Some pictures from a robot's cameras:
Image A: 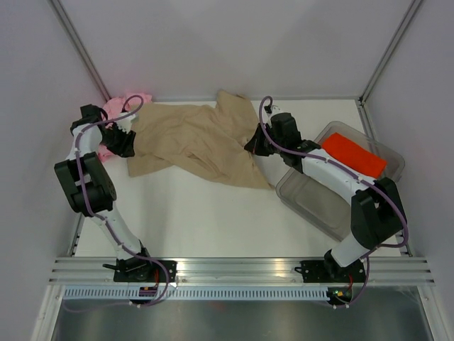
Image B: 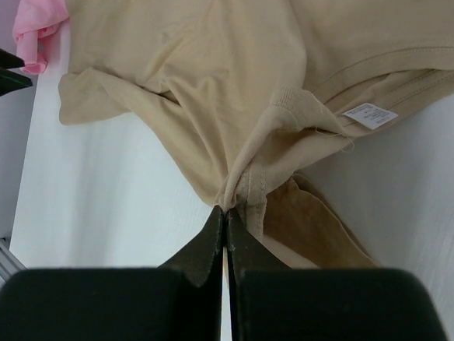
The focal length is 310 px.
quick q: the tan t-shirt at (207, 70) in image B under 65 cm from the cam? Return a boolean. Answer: True
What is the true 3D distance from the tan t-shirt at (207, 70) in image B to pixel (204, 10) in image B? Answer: 7.6 cm.
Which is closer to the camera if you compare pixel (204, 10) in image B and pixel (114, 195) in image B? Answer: Pixel (204, 10) in image B.
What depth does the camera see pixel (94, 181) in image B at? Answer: 47.8 cm.
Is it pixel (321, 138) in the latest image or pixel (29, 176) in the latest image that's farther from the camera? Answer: Pixel (29, 176) in the latest image.
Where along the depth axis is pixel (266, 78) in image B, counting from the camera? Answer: 31.5 cm.
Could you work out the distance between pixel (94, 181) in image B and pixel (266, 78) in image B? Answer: 31.9 cm.
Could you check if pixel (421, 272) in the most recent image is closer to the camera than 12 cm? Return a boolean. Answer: False
